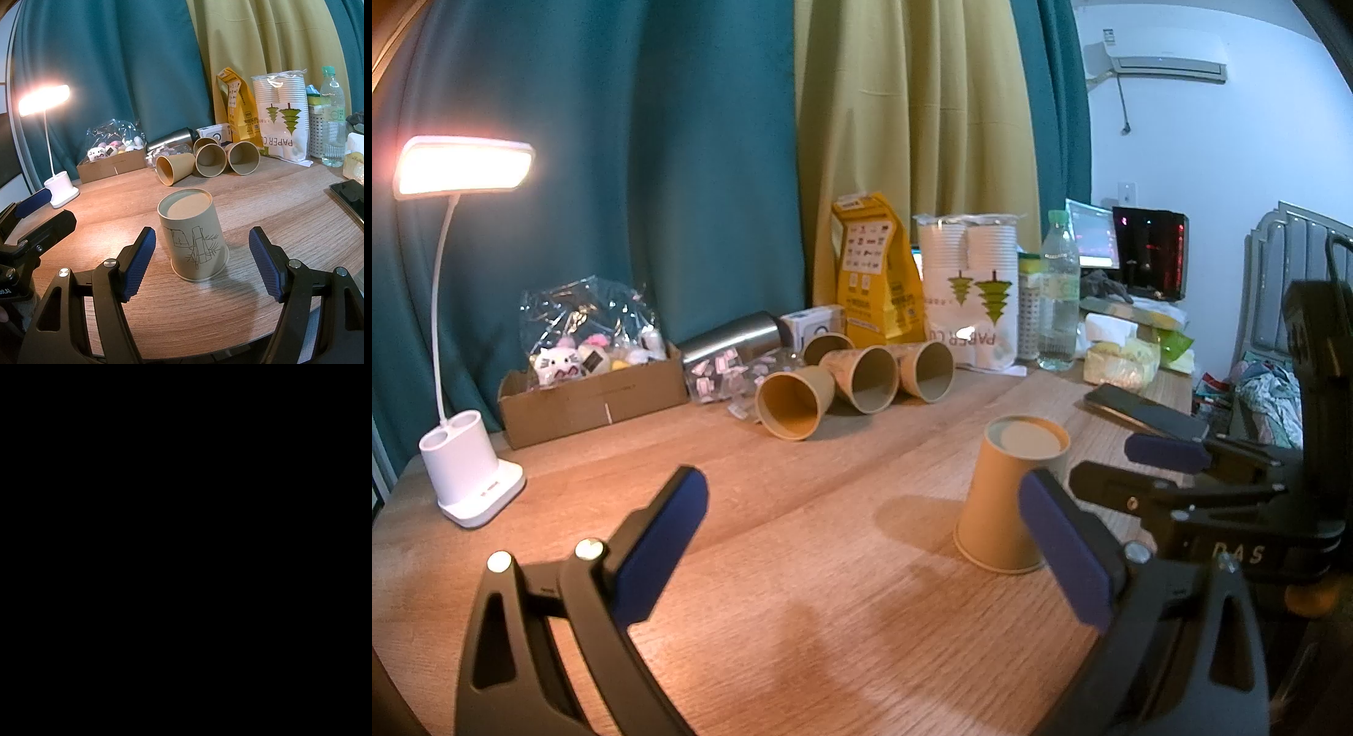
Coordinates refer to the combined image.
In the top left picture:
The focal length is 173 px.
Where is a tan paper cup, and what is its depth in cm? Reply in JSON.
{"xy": [193, 237], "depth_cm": 14.6}
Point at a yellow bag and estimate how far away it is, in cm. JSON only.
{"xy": [235, 106], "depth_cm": 46.1}
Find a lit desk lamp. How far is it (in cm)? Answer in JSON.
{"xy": [60, 190], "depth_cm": 38.4}
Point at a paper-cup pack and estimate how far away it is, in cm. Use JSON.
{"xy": [282, 123], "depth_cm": 35.9}
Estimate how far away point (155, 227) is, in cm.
26.3
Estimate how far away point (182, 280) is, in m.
0.169
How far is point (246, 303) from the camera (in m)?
0.132
